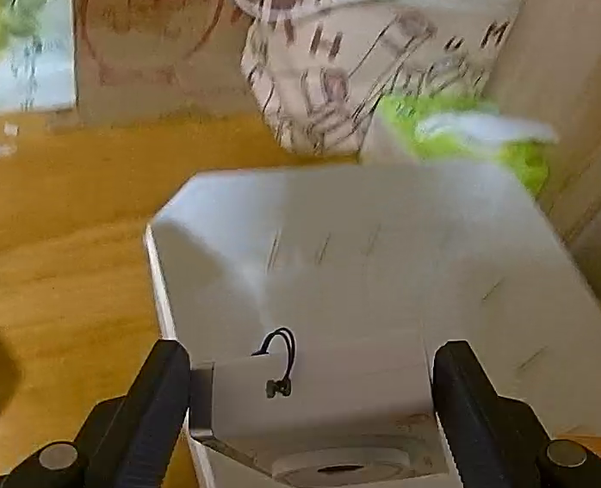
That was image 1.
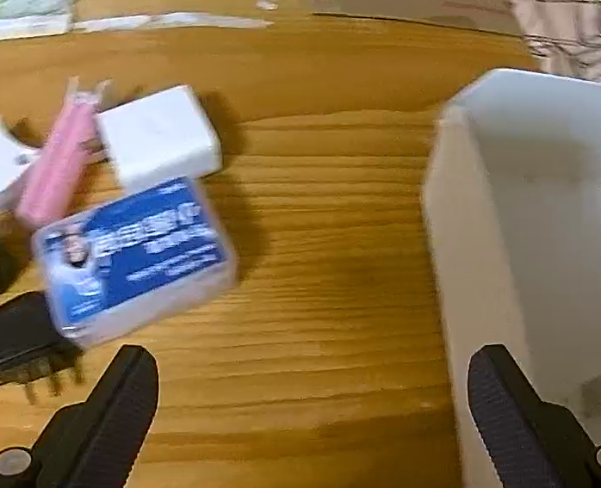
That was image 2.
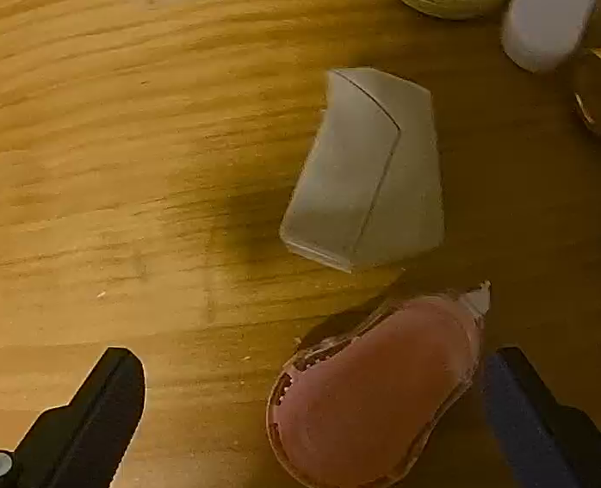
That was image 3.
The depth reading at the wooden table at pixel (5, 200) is 18.3 centimetres.
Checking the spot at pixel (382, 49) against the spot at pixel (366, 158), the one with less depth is the spot at pixel (366, 158).
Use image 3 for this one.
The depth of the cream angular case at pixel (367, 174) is 14.9 centimetres.
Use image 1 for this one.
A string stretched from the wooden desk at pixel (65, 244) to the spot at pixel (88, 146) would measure 9.4 centimetres.
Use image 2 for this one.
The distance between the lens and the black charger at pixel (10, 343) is 21.9 centimetres.
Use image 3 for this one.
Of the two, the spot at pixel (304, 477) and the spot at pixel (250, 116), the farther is the spot at pixel (250, 116).
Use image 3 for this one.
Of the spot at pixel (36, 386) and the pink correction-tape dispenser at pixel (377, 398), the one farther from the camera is the spot at pixel (36, 386).
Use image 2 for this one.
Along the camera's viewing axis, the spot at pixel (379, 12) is 38.9 centimetres out.
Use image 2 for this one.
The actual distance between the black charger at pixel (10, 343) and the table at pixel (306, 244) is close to 16.2 centimetres.
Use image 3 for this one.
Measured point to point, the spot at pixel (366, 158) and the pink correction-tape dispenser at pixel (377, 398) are 6.9 centimetres apart.
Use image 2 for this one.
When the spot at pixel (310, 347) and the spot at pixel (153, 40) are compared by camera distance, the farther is the spot at pixel (153, 40).
